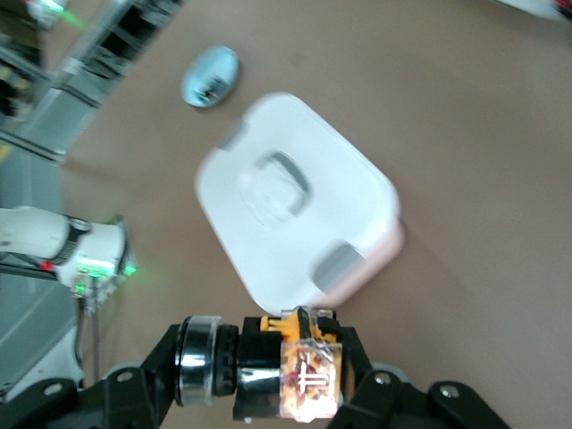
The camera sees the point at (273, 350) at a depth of 5.3 inches.
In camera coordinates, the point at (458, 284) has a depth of 19.0 inches.
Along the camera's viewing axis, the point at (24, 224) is 29.3 inches out.
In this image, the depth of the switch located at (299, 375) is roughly 5.2 inches.
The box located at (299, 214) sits 18.2 inches from the camera.
